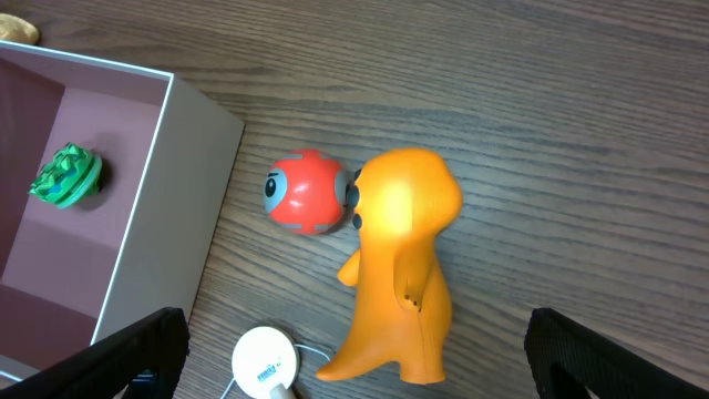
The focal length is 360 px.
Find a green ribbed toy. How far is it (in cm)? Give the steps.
Location: (68, 178)
Edge pixels: (55, 204), (86, 150)
Apparent size = sqrt((86 - 55)^2 + (204 - 150)^2) = 62 px
True size ≈ 4.7 cm
Distance = focal length * true size / apparent size = 360 * 4.7 / 62 = 27.3 cm
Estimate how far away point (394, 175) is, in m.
0.211
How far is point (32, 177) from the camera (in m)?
0.321
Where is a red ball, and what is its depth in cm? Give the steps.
Location: (306, 181)
Edge pixels: (301, 233), (309, 148)
Apparent size = sqrt((309 - 301)^2 + (233 - 148)^2) = 85 px
True size ≈ 5.6 cm
Distance = focal length * true size / apparent size = 360 * 5.6 / 85 = 23.7 cm
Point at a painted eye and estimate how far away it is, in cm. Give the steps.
Location: (277, 181)
Edge pixels: (271, 209), (278, 169)
Apparent size = sqrt((278 - 271)^2 + (209 - 169)^2) = 41 px
True size ≈ 2.6 cm
Distance = focal length * true size / apparent size = 360 * 2.6 / 41 = 22.8 cm
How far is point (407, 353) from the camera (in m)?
0.200
